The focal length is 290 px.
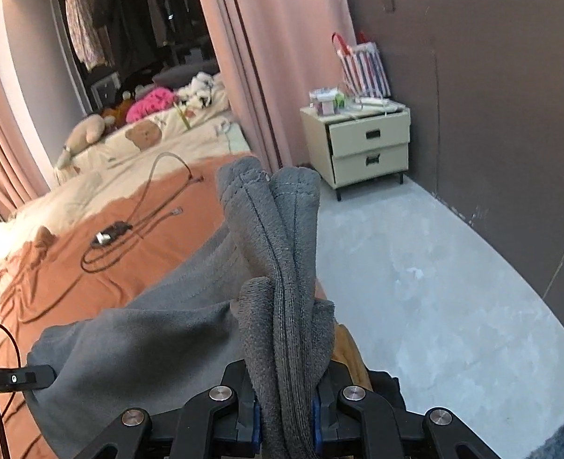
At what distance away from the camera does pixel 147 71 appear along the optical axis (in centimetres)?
160.6

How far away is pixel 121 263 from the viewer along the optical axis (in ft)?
1.406

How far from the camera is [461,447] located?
0.152 feet

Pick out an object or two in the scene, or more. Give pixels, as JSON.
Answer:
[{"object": "cream two-drawer nightstand", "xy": [359, 145]}, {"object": "dark brown wall panel", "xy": [500, 89]}, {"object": "bed", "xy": [70, 248]}, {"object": "grey floor", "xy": [430, 276]}]

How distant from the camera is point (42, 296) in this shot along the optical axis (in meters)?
0.406

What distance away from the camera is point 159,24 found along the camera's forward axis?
4.640 feet
